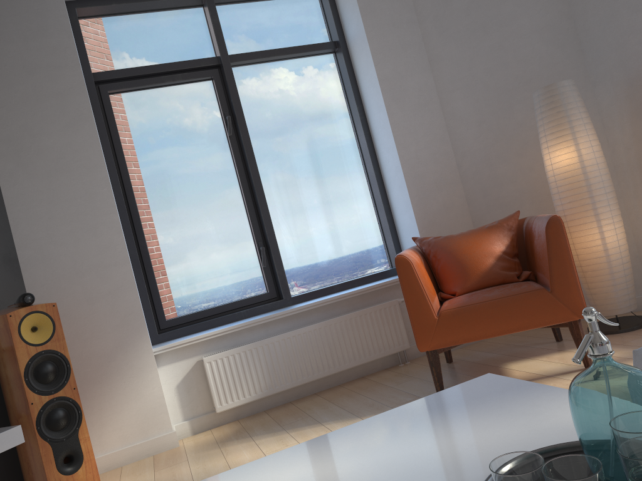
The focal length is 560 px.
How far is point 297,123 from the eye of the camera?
4.30 meters

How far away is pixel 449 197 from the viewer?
4096mm

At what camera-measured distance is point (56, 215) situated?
3288 millimetres

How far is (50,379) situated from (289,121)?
8.15 feet

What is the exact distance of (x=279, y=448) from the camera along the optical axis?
2.83 m

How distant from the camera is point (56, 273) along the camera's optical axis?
325 centimetres

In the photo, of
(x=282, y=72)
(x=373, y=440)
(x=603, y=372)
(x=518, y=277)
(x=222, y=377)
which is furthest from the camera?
(x=282, y=72)

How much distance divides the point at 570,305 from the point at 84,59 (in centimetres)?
338

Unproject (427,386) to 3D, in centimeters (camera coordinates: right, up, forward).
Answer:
(62, -85, 324)

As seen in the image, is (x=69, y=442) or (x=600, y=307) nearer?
(x=69, y=442)

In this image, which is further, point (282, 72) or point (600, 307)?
point (282, 72)

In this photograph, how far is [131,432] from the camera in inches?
129

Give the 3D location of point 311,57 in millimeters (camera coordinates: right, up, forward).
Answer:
(-72, 1443, 4389)

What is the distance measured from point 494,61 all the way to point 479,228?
1391 mm

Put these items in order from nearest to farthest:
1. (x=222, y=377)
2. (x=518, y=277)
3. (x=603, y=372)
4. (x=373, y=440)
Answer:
1. (x=603, y=372)
2. (x=373, y=440)
3. (x=518, y=277)
4. (x=222, y=377)

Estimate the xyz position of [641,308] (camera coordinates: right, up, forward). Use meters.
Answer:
(2.12, -0.45, 3.69)

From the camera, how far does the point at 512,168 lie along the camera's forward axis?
397 cm

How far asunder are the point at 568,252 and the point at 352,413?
1.43 metres

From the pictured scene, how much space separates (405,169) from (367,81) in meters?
0.75

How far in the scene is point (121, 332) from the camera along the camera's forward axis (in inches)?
131

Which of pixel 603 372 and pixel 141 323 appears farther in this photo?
pixel 141 323

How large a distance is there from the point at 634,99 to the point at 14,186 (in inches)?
148

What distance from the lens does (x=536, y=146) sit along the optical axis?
389cm
